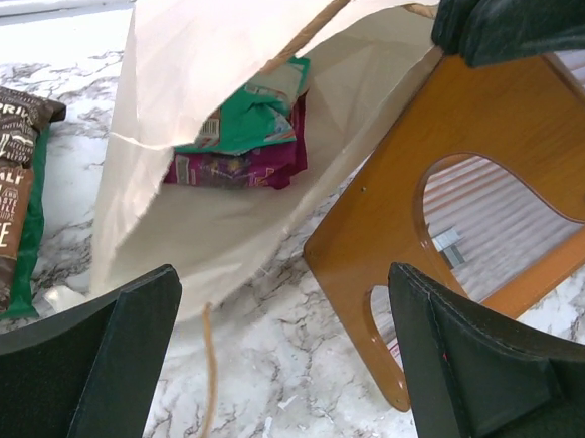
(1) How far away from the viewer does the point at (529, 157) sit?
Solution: 7.2 inches
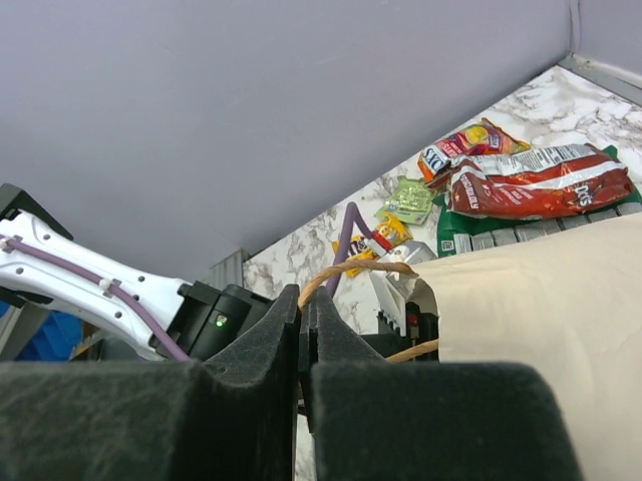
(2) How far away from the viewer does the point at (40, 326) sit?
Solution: 84.2 inches
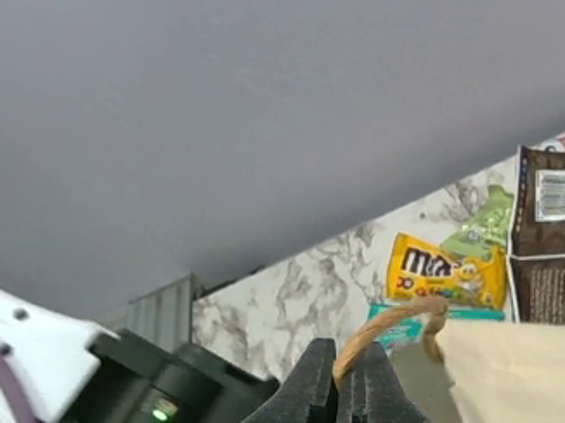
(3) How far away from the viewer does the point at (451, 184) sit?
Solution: 29.7 inches
